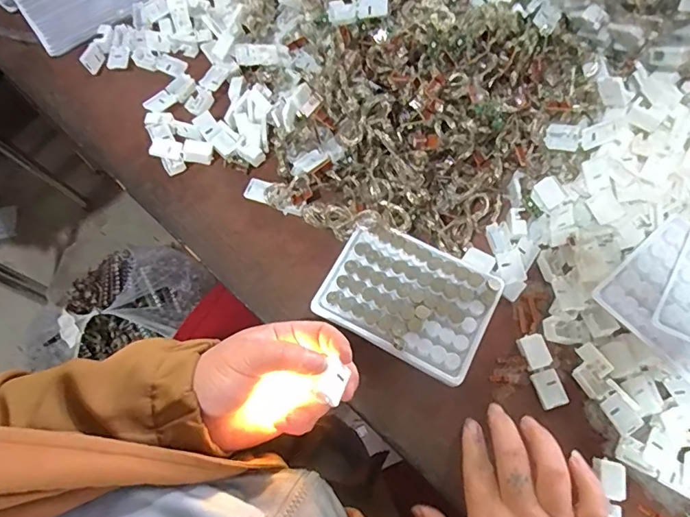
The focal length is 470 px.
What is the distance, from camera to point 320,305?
1.241ft

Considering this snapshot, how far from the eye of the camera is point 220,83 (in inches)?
18.62

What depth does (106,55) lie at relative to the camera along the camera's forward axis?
0.496 meters

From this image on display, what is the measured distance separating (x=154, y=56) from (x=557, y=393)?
0.504 metres

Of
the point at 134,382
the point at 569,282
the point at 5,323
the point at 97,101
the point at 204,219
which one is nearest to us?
the point at 134,382

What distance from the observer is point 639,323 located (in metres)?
0.344

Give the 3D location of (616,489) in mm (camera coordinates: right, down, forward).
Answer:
(188, 160, 324)

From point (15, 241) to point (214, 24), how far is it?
110.5 cm

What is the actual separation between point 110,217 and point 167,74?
924 mm

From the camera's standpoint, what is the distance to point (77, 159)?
1.326m

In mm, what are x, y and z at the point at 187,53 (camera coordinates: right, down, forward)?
(-170, -221, 502)

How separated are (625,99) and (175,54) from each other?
1.431 feet

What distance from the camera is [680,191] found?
381 mm

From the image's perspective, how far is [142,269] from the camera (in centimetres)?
91.9

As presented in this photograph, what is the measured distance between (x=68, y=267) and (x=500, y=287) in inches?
36.02

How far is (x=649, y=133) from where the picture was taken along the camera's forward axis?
383mm

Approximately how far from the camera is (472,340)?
1.196ft

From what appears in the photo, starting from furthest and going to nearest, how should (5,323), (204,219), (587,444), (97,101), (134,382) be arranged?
(5,323)
(97,101)
(204,219)
(587,444)
(134,382)

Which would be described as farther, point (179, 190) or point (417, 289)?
point (179, 190)

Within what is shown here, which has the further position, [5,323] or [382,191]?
[5,323]

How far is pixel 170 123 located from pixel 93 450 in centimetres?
32.4

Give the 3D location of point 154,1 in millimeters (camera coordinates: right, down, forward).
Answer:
(-204, -276, 501)

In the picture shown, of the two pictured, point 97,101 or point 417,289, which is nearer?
point 417,289
